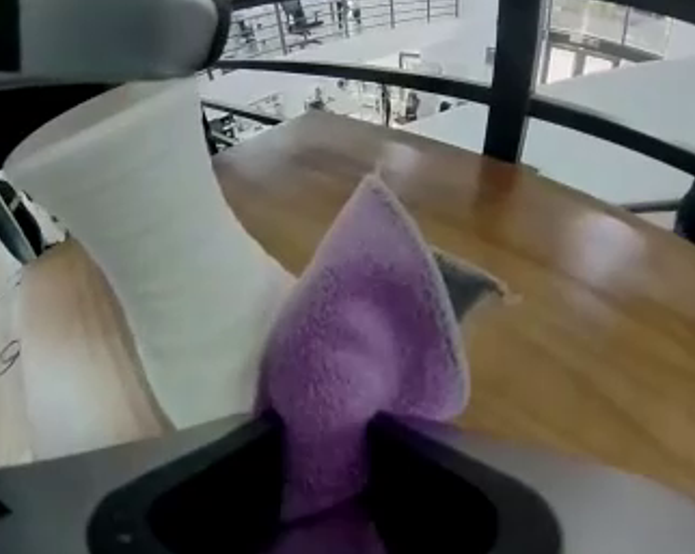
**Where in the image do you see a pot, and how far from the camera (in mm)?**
No pot in view, so I can't say.

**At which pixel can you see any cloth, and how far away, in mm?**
(x=355, y=333), 102 mm

